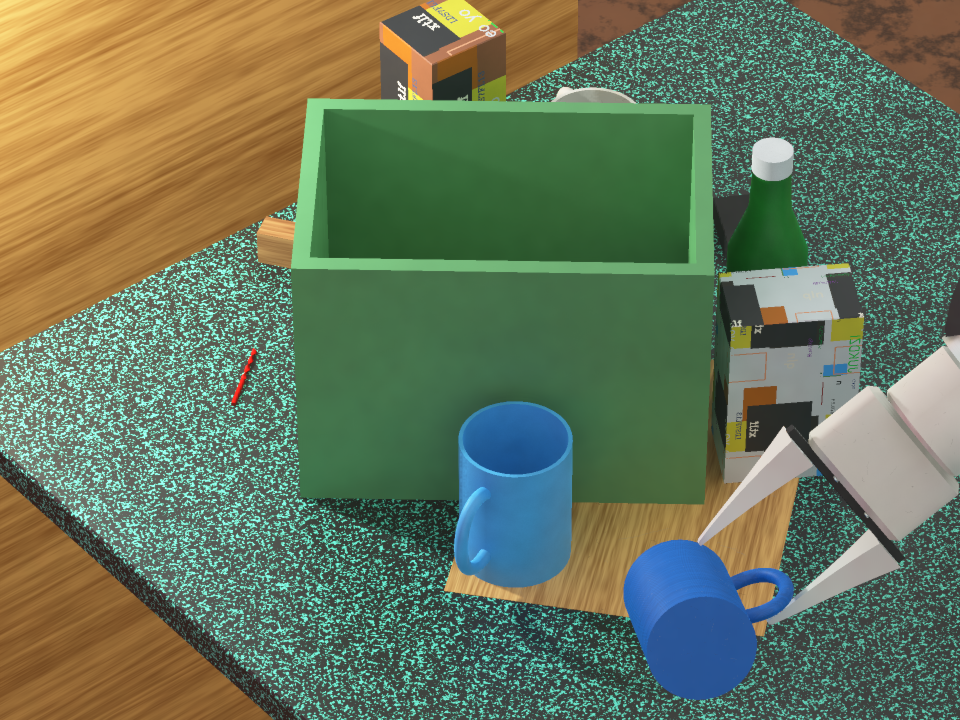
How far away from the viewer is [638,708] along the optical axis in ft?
9.629

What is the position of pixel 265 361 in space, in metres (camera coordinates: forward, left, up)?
(3.221, 0.165, -0.001)

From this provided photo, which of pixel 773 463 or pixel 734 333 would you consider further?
pixel 734 333

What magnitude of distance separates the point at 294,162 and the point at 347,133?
59.6cm

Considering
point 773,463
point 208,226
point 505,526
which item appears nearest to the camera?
point 773,463

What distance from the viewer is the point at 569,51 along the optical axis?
12.744ft

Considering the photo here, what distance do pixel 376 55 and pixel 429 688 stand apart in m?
0.909

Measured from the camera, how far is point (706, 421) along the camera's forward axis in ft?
9.978

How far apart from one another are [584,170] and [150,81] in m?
0.544

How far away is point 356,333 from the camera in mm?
2996

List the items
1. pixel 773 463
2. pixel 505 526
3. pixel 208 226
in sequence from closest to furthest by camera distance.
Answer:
pixel 773 463 < pixel 505 526 < pixel 208 226

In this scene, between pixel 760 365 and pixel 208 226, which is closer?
pixel 760 365

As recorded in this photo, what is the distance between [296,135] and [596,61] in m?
0.319

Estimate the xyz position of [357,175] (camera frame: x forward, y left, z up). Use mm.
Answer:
(3140, 92, 139)

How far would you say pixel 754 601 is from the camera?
3.016 metres

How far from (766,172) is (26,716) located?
1132 millimetres

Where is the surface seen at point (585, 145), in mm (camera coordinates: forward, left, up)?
(3116, -79, 160)

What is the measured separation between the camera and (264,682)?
2956mm

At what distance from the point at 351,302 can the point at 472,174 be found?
8.11 inches

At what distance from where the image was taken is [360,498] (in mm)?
3101

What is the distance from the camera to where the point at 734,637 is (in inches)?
107.87

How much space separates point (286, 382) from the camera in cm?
320.2

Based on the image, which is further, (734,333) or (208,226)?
(208,226)
